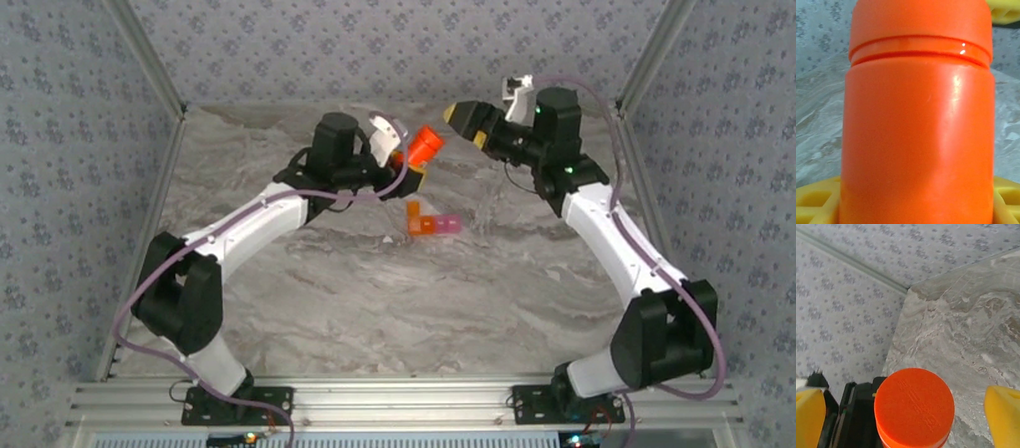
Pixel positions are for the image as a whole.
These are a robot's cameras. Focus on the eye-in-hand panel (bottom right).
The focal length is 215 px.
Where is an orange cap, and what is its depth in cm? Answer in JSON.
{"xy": [914, 404], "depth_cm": 7.8}
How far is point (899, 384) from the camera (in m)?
0.082
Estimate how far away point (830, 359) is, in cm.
76.3
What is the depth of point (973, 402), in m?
0.426
